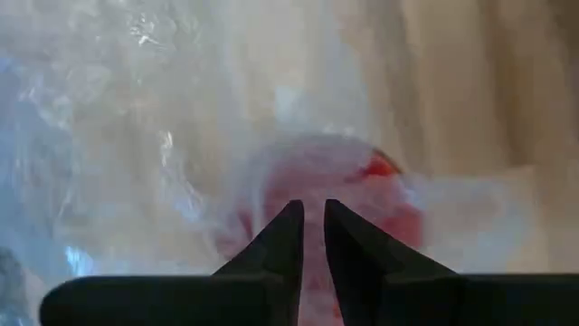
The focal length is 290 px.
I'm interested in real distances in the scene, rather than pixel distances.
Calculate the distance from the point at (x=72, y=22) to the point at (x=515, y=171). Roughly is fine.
Roughly 358 mm
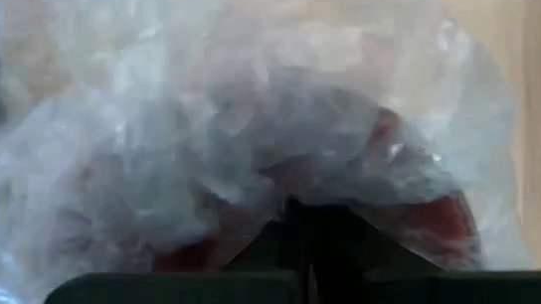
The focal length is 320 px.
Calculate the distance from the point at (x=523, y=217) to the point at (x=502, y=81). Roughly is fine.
Roughly 65 mm
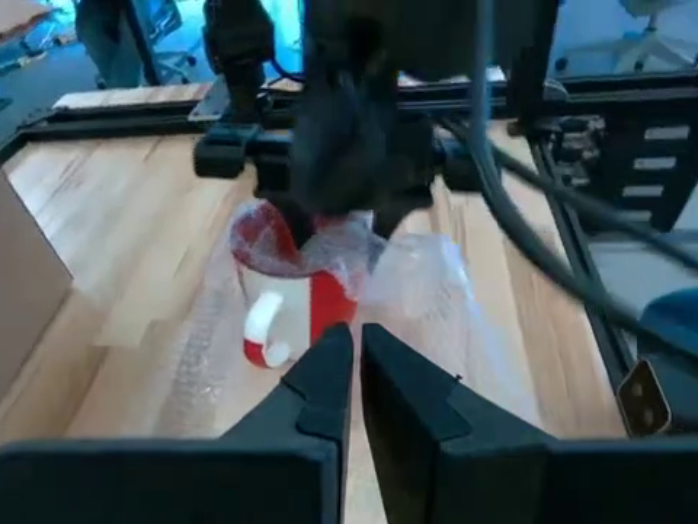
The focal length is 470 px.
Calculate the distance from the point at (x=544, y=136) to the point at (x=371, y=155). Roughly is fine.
Roughly 431 mm
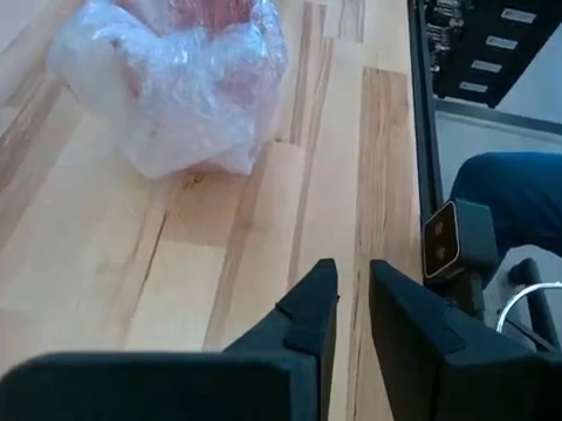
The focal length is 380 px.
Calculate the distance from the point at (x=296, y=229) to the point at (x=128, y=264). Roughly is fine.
Roughly 113 mm
